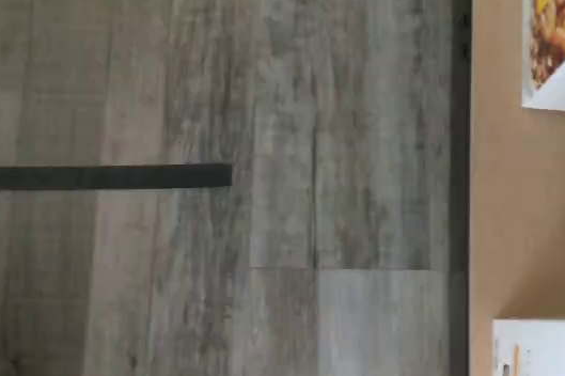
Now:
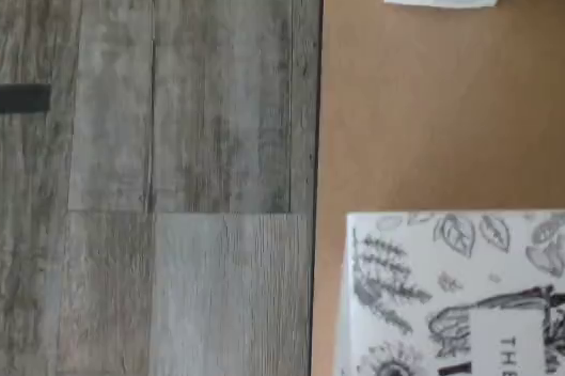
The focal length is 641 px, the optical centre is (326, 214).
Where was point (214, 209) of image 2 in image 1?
[366, 266]
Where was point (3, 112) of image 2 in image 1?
[195, 186]
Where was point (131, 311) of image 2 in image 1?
[302, 351]
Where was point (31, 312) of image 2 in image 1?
[221, 351]
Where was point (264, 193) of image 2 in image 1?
[406, 253]
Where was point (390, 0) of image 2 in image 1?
[529, 106]
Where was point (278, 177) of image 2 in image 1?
[418, 240]
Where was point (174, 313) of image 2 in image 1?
[336, 353]
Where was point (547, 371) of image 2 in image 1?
out of view
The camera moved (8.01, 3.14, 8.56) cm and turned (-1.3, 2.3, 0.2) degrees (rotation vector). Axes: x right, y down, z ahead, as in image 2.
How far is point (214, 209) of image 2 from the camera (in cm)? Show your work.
Match in image 1: (366, 266)
Lens distortion: small
With the camera's turn undone = (366, 266) rotated by (1.3, -2.3, -0.2) degrees = (340, 251)
Shift in x = 340 − 214 = 126 px
Pixels from centre = 340 − 326 = 14 px
Depth = (focal length × move right − pixels from centre × move ahead) / shift = (641 × 8.01 − 14 × 8.56) / 126 = (5134.41 − 119.84) / 126 = 5014.57 / 126 = 39.8 cm
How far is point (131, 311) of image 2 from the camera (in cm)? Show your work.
Match in image 1: (302, 351)
Lens distortion: small
With the camera's turn undone = (302, 351) rotated by (1.3, -2.3, -0.2) degrees = (277, 336)
Shift in x = 277 − 131 = 146 px
Pixels from centre = 277 − 326 = -49 px
Depth = (focal length × move right − pixels from centre × move ahead) / shift = (641 × 8.01 − (-49) × 8.56) / 146 = (5134.41 − (-419.44)) / 146 = 5553.85 / 146 = 38.0 cm
